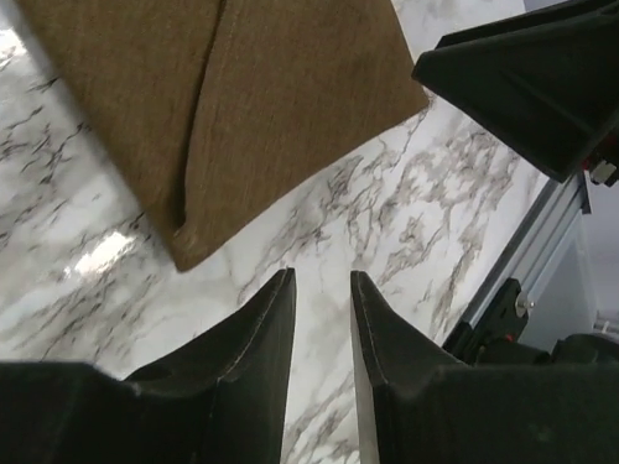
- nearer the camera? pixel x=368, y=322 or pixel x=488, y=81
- It looks like pixel x=368, y=322 is nearer.
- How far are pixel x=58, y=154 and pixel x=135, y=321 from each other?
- Roughly 8.8 cm in a straight line.
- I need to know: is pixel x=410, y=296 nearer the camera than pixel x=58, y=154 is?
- No.
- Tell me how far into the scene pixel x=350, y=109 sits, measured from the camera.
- I'd estimate 31.2 cm.
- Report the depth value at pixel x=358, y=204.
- Its depth is about 34.9 cm.
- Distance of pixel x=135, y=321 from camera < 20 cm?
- No.
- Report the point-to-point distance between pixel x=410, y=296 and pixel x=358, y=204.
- The distance is about 10.5 cm.
